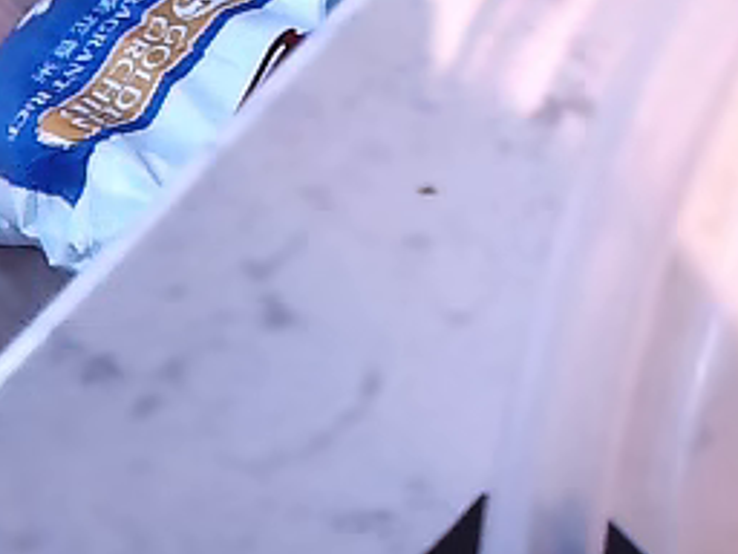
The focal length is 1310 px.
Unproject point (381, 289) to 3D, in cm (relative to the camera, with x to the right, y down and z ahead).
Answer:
(0.1, 0.1, 14.8)

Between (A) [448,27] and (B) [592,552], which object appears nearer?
(B) [592,552]

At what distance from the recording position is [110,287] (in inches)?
5.55

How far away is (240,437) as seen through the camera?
0.143 meters

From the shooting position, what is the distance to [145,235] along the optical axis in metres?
0.143

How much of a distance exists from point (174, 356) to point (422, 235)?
31mm

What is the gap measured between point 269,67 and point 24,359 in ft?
1.944

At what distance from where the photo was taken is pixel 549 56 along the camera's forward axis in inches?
6.13

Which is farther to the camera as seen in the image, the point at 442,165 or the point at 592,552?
the point at 442,165

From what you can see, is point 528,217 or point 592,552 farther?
point 528,217

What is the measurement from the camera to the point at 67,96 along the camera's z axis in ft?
2.729

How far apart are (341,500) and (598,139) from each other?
5.2cm

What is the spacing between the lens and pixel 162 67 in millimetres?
805

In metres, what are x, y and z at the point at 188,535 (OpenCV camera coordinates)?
(-0.019, 0.027, 0.141)

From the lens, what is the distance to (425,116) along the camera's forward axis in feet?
0.497

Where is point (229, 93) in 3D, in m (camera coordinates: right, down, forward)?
(-0.079, -0.104, 0.757)

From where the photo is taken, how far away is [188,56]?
800mm

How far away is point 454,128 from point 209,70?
25.21 inches

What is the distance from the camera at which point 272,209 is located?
0.146 metres

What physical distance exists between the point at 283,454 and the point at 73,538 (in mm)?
23

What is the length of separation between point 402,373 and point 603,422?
0.082ft
